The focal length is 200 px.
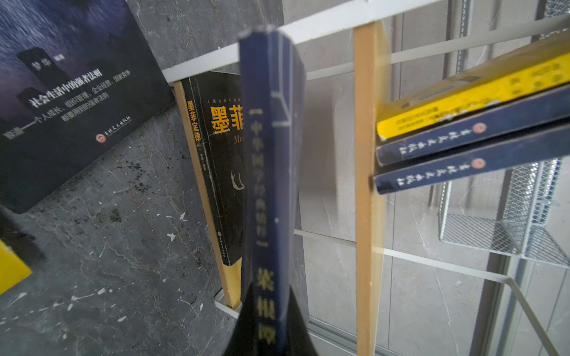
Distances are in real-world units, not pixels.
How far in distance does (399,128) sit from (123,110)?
0.210 metres

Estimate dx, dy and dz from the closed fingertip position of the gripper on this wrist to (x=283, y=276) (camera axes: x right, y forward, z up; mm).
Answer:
(4, -33, 22)

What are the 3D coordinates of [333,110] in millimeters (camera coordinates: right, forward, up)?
(140, 455, 145)

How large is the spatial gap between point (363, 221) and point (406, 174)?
0.042 meters

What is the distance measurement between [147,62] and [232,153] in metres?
0.113

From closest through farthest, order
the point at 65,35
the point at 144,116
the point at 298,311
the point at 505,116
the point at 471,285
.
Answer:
1. the point at 298,311
2. the point at 505,116
3. the point at 65,35
4. the point at 144,116
5. the point at 471,285

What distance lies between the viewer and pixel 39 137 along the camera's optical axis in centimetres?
12.8

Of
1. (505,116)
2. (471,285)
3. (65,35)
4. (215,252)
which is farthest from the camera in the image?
(471,285)

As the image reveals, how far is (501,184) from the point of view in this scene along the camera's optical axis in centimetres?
34.5

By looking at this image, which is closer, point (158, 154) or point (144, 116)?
point (144, 116)

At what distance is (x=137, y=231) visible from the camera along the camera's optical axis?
0.202 metres

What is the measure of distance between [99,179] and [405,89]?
47.9 cm

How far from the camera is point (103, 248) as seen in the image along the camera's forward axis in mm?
178

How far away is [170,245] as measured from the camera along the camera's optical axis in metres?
0.232

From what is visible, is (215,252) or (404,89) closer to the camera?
(215,252)

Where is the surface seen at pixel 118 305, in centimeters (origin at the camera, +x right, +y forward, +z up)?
(-14.5, 18.9, -11.2)

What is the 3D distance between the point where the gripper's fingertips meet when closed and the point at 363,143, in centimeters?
9.9

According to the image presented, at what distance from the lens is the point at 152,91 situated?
18.8 centimetres

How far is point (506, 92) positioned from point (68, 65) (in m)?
0.257

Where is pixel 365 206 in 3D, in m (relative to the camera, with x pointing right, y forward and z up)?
(0.065, 0.138, -0.018)

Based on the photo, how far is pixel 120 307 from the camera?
0.191 metres

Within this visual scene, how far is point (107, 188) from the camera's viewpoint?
0.179 m

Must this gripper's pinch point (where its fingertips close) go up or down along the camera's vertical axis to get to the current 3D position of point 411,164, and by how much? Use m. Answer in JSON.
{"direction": "up", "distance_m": 0.058}

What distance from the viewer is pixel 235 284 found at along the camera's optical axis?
26.6 centimetres

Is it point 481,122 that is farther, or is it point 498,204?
point 498,204

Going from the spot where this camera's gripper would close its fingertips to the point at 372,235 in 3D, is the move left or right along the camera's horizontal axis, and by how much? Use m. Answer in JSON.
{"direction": "right", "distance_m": 0.075}

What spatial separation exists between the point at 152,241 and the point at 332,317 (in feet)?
2.089
